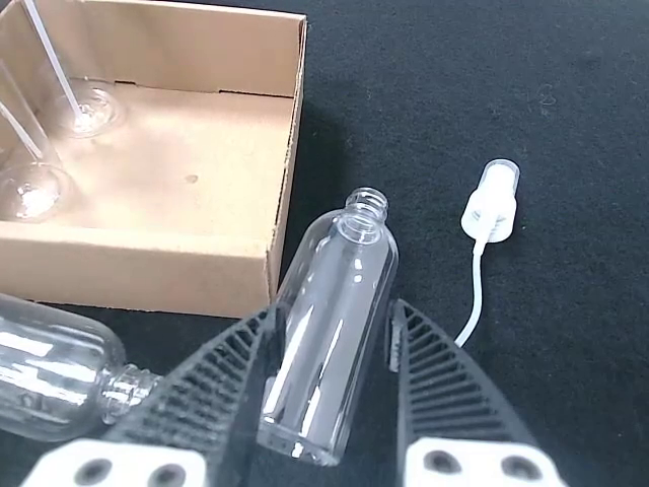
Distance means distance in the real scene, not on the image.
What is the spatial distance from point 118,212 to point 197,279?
8.7 cm

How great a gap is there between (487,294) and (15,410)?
18.5cm

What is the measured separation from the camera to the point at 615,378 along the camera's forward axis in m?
0.19

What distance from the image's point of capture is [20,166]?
0.24m

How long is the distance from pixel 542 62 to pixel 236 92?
206 mm

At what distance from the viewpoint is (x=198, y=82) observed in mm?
269

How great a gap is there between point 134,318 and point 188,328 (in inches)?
0.93

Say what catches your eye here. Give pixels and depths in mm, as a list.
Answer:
- open-necked bottle [335, 304]: 167 mm

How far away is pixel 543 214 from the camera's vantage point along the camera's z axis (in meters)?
0.24

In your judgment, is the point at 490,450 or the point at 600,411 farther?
the point at 600,411

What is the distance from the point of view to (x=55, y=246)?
15.2 cm

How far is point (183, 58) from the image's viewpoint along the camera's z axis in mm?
257

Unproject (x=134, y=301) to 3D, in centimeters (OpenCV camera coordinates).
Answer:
(-7.6, 2.6, 19.1)

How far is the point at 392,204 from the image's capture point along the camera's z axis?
23.8 cm

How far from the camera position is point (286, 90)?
0.27 meters

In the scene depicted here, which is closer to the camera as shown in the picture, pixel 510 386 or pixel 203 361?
pixel 203 361

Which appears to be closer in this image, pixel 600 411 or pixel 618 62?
pixel 600 411

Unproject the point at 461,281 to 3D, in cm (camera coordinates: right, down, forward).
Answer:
(6.6, 2.0, 21.3)
